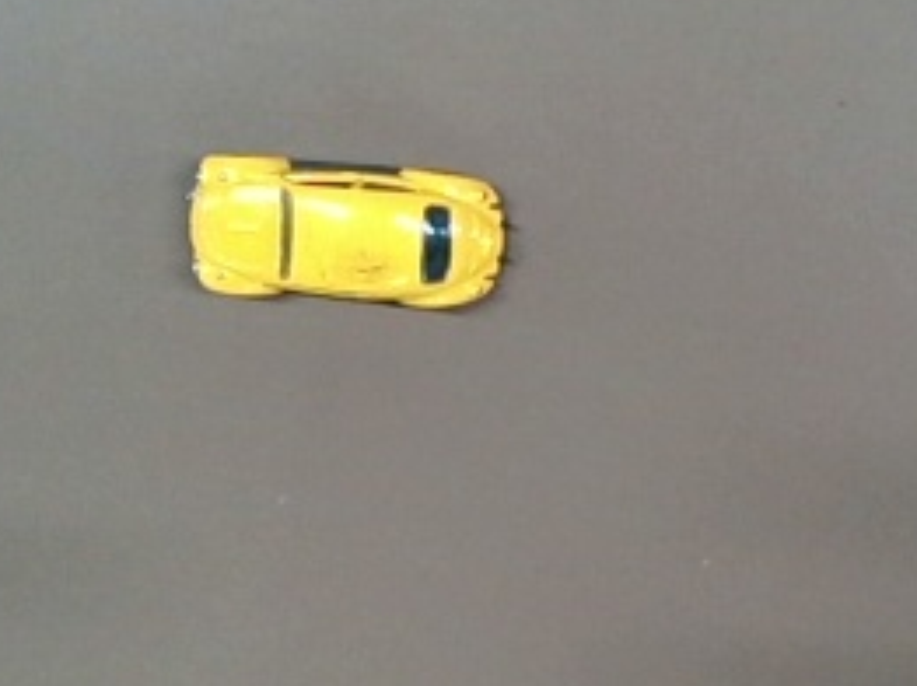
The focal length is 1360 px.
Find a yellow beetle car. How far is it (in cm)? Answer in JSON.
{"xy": [278, 225], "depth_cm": 44.8}
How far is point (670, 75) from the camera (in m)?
0.462
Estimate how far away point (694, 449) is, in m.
0.490
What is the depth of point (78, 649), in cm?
51.1
